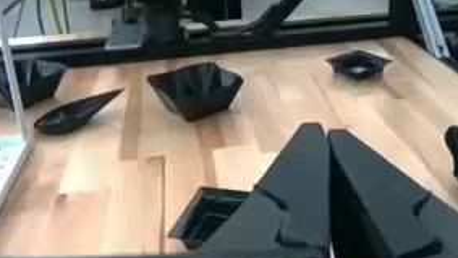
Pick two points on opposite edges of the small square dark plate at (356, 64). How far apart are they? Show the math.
Actual size ≈ 6.7 cm
Edge pixels: (331, 58), (383, 71)
Size in the image = sqrt((383 - 331)^2 + (71 - 58)^2) = 54 px
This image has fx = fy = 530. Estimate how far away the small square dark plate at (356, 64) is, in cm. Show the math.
Distance from the camera = focal length * actual size / size in the image = 530 * 6.7 / 54 = 65.8 cm
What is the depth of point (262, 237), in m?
0.062
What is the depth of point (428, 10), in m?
0.720
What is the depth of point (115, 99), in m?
0.584
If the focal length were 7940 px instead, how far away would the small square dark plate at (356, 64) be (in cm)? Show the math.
Distance from the camera = focal length * actual size / size in the image = 7940 * 6.7 / 54 = 985.1 cm
